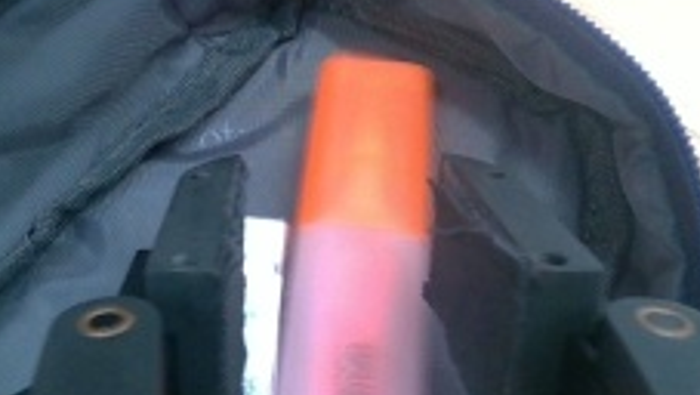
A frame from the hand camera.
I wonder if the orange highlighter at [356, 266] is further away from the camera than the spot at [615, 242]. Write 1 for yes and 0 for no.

0

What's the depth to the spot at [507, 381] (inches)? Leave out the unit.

3.1

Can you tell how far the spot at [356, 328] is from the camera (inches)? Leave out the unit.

3.6

